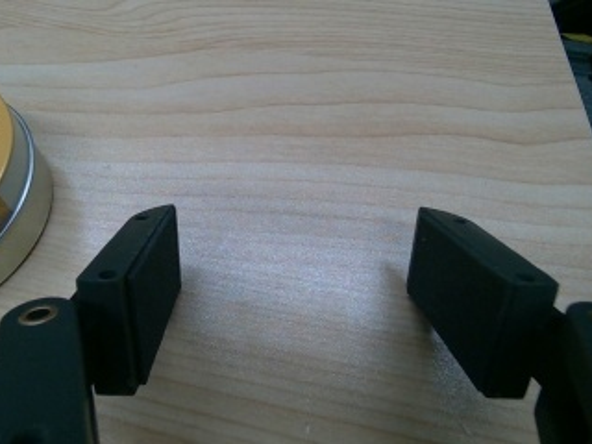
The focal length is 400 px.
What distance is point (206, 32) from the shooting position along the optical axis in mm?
156

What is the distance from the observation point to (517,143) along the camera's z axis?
5.53 inches

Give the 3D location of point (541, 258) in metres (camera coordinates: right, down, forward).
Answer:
(0.069, 0.010, 0.120)

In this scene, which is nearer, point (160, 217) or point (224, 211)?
point (160, 217)

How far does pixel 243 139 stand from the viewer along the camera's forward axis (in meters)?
0.132

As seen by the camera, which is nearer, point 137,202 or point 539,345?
point 539,345

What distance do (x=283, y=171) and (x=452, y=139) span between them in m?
0.058

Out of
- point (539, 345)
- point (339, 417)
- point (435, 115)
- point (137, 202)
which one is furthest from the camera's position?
point (435, 115)

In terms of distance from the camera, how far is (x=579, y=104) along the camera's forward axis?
152 mm

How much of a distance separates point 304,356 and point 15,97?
0.431 ft

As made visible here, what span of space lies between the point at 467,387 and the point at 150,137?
116 mm

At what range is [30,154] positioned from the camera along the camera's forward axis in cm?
10.4

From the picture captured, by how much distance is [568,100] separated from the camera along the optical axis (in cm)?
15.2

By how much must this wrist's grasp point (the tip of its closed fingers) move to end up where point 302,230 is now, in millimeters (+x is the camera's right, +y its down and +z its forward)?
(2, -4, 5)

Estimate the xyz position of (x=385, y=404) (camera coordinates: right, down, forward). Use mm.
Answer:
(21, 43, 97)

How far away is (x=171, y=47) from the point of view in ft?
0.494

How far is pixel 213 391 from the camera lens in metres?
0.095

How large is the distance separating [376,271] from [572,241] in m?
0.059

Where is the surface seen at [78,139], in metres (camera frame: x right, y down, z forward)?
(-0.072, -0.027, 0.126)

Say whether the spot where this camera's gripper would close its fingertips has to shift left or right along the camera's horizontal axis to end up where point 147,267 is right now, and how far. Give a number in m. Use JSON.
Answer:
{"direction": "left", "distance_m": 0.026}

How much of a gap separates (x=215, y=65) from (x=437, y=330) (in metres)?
0.118

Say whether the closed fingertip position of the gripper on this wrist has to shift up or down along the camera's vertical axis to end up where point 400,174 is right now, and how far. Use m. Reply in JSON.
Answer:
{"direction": "up", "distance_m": 0.021}

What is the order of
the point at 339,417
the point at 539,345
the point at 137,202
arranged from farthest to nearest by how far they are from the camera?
the point at 137,202 → the point at 339,417 → the point at 539,345

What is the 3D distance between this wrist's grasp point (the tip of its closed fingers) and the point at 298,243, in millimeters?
3

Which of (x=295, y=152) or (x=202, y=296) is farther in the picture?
(x=295, y=152)

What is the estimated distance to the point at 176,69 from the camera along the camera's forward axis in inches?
5.71

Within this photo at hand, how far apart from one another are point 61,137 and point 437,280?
0.120 m
